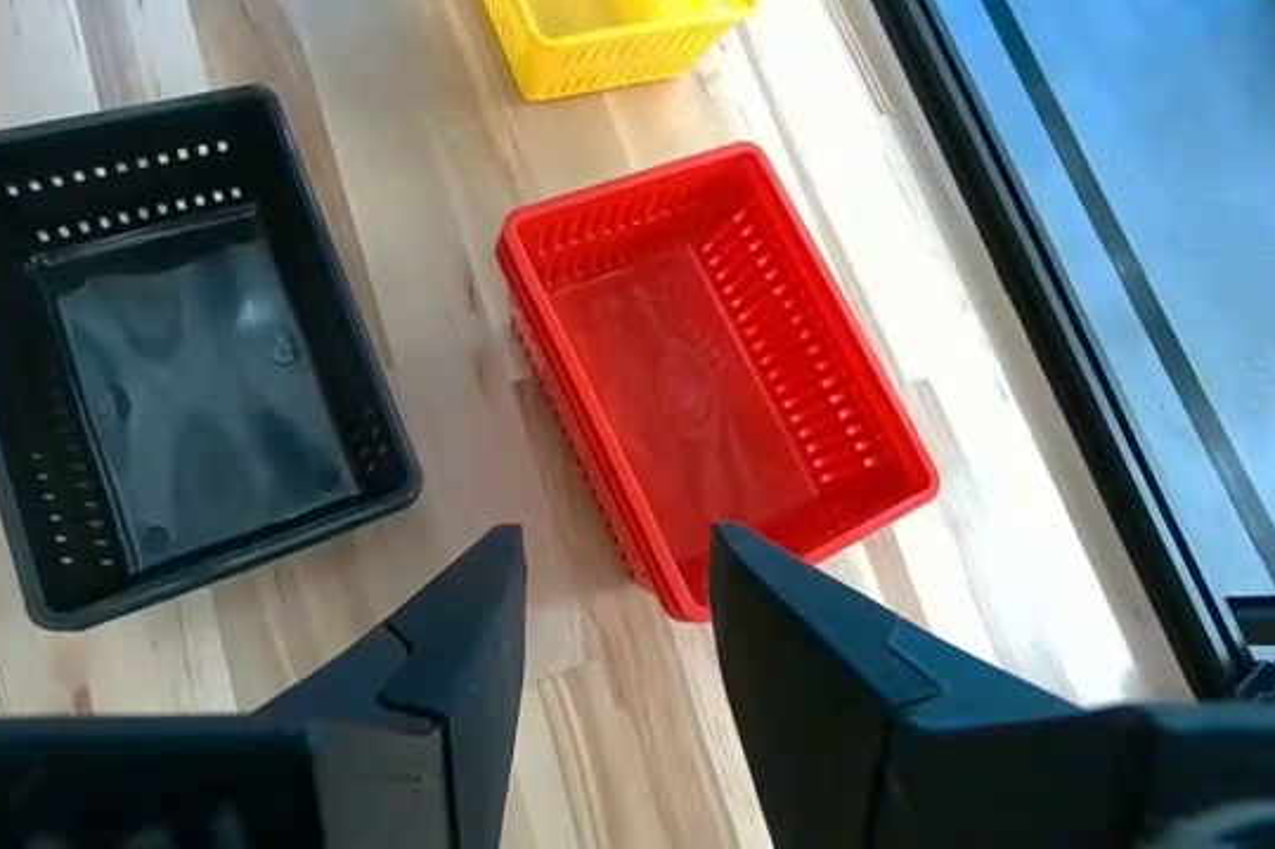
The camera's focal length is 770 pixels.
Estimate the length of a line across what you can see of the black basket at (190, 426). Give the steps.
Real size ≈ 15.7 cm
Edge pixels: (100, 115), (232, 574)
Apparent size = √((232 - 100)² + (574 - 115)²) = 478 px
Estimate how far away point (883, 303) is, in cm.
38.9
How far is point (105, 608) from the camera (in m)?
0.21
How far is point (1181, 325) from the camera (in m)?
1.58
